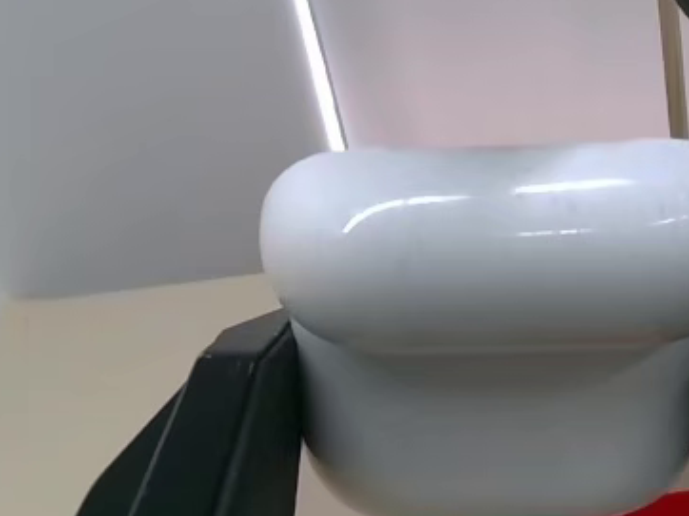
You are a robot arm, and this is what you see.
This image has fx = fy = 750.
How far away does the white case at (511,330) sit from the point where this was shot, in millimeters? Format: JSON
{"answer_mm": 75}
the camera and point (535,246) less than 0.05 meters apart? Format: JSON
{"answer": false}
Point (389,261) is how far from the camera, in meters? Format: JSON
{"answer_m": 0.074}
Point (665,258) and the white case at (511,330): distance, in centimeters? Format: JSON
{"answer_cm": 1.7}
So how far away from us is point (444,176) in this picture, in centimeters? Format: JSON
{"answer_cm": 7.7}
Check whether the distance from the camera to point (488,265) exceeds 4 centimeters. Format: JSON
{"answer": true}
